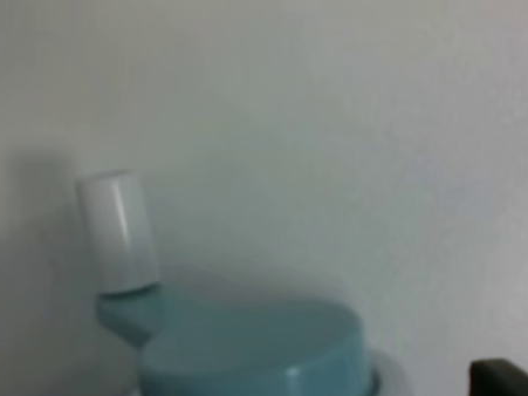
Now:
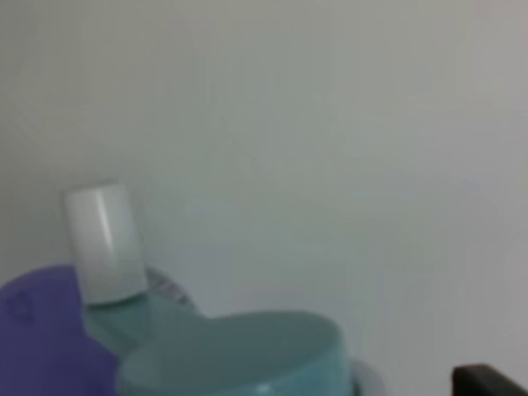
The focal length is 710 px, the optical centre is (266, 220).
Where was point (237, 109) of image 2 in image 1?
out of view
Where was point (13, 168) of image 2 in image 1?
out of view
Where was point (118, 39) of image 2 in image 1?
out of view
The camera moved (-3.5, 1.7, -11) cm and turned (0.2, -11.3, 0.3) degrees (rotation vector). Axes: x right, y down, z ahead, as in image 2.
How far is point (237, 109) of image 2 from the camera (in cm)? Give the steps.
Match in image 1: out of view, so can't triangulate
Depth by eye ≈ 23.5 cm
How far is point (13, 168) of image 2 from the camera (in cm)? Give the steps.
Match in image 1: out of view, so can't triangulate
Depth by eye ≈ 24.3 cm
